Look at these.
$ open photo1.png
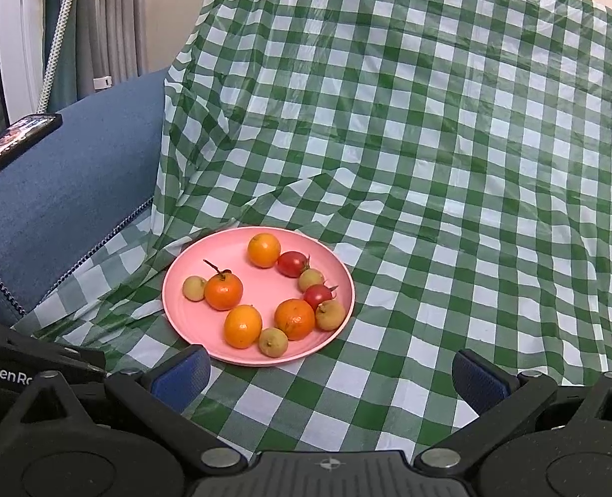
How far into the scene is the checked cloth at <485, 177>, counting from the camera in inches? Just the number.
21.7

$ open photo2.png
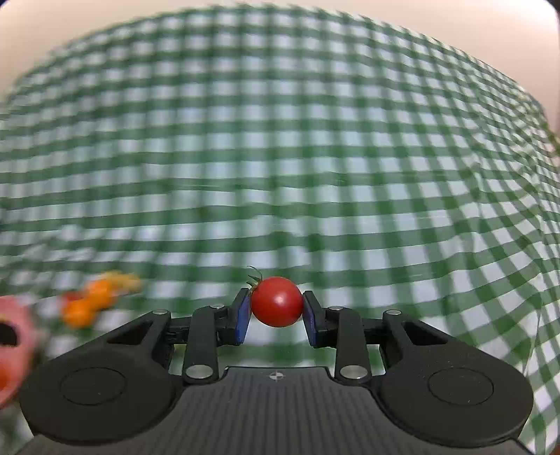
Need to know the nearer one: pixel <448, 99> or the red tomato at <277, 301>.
red tomato at <277, 301>

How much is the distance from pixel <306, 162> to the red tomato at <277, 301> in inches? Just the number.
13.7

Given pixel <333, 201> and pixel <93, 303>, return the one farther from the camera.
pixel <333, 201>

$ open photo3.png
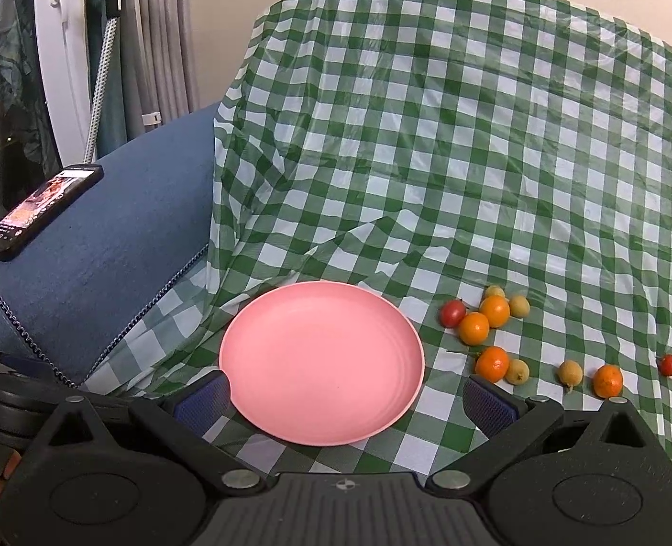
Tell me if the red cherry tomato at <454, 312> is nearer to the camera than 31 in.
Yes.

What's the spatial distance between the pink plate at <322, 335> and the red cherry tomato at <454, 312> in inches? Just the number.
6.0

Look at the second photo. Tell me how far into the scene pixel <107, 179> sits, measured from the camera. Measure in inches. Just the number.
16.3

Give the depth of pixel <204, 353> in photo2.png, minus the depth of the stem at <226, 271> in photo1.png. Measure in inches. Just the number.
-12.3

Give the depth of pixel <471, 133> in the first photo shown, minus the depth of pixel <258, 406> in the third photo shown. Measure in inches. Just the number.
10.3

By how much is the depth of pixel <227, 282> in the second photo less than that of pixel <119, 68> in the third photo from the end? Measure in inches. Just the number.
21.6

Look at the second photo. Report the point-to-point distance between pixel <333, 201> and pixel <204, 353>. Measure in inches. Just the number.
14.3

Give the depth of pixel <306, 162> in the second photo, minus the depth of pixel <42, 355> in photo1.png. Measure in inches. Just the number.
12.6

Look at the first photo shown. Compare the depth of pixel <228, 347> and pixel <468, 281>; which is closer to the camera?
pixel <228, 347>

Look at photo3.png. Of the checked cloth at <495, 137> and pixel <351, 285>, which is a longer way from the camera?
checked cloth at <495, 137>

